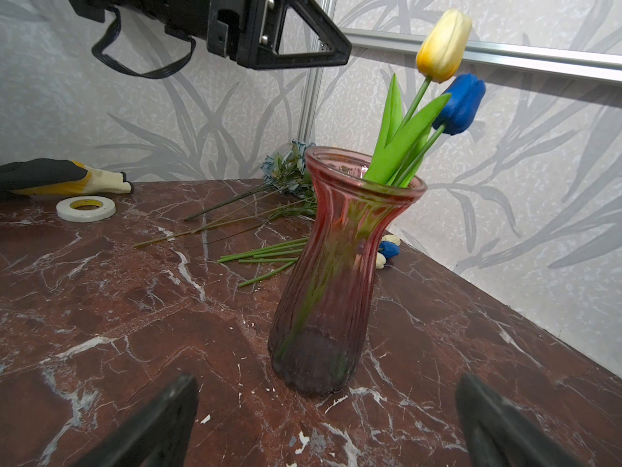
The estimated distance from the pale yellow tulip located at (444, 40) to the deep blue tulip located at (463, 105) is 4.8 centimeters.
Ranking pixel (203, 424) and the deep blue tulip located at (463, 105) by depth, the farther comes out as pixel (203, 424).
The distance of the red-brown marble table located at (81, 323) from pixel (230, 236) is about 23.9 centimeters.
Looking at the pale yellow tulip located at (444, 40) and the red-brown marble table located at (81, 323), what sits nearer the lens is the pale yellow tulip.
